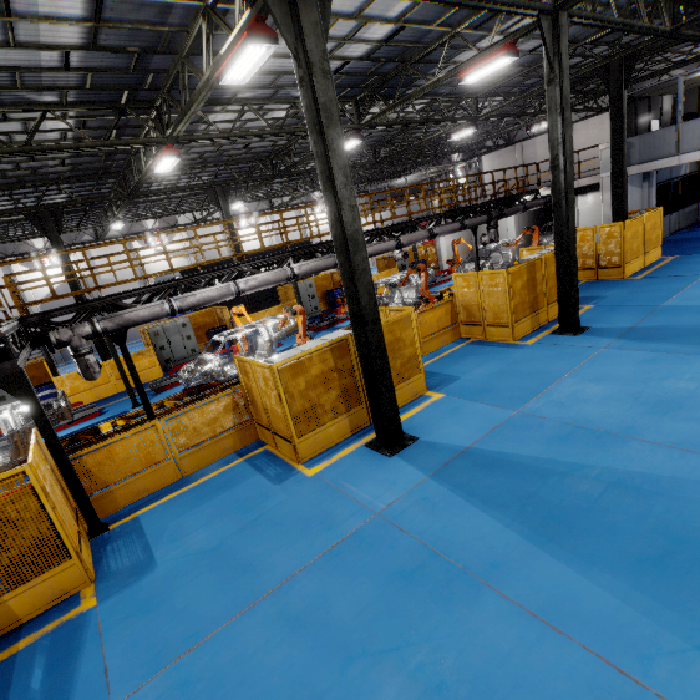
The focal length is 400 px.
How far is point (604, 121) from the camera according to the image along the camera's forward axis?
1158 inches

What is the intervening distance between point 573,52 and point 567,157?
9315mm

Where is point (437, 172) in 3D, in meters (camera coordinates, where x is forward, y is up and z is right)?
(32.23, 13.80, 6.81)

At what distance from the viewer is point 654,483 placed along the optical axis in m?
5.74

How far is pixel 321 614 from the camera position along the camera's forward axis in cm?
475

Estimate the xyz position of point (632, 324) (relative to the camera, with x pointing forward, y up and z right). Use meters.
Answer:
(11.87, 0.70, 8.11)

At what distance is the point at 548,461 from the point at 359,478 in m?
3.25

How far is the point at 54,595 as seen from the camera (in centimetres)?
579

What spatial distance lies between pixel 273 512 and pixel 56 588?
11.3 feet

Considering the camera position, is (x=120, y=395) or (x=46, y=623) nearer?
(x=46, y=623)

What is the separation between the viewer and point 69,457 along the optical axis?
292 inches

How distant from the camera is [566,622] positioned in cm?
412

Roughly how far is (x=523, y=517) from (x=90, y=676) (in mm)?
5928

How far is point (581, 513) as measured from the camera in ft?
18.0

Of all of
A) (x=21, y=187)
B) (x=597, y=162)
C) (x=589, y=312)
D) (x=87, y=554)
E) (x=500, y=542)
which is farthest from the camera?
(x=597, y=162)

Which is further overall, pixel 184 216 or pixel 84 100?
pixel 184 216

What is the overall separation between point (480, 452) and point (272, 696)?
195 inches

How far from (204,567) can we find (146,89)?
11956 millimetres

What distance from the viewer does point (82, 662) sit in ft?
15.6

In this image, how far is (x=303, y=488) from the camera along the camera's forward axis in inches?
291

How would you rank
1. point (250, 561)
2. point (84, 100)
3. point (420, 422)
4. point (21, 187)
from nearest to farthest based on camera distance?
1. point (250, 561)
2. point (420, 422)
3. point (84, 100)
4. point (21, 187)

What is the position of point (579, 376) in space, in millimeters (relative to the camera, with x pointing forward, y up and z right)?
(9412, -648, 5298)

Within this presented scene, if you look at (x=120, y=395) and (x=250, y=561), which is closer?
(x=250, y=561)
